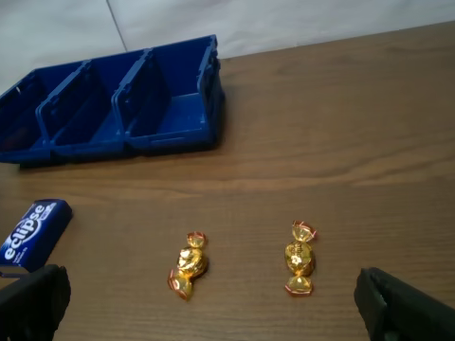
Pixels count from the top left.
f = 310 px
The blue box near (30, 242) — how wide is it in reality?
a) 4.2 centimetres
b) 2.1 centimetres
a
